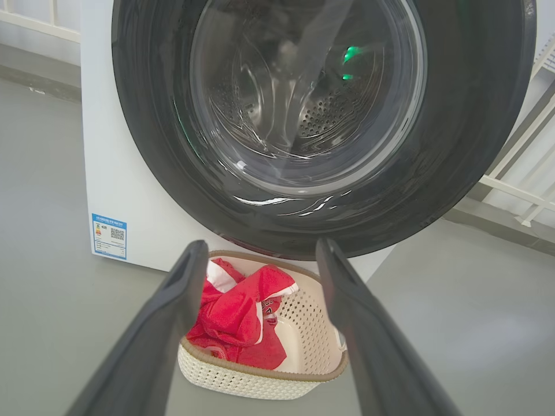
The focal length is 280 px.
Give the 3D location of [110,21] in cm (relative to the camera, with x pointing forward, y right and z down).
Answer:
(36.0, -22.9, -25.8)

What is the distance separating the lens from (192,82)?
40.4cm

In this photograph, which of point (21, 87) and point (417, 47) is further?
point (21, 87)

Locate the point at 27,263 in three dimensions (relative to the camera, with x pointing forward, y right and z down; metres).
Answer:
(0.546, -0.520, 0.116)

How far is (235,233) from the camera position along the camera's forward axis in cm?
47.7

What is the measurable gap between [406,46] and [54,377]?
72.4cm

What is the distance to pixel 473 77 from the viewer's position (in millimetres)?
346

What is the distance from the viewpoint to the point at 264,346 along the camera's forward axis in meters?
0.485

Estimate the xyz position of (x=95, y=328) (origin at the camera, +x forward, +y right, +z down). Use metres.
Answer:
(0.498, -0.335, 0.223)

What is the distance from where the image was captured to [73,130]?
98.7 cm

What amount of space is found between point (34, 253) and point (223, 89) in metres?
0.542

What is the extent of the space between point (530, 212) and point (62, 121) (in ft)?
7.915

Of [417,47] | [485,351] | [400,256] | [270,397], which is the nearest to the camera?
[417,47]

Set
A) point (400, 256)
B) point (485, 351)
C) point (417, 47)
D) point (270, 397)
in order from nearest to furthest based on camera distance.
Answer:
point (417, 47), point (270, 397), point (485, 351), point (400, 256)

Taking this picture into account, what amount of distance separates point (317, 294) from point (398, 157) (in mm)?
318

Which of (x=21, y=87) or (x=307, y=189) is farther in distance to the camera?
(x=21, y=87)

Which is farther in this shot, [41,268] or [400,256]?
[400,256]

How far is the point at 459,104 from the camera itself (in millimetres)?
367

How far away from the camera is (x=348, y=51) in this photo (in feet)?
1.323

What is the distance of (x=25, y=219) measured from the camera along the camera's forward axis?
0.625m

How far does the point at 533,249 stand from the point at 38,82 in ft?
8.146

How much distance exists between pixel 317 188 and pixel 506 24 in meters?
0.305

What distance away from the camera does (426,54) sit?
35.8cm
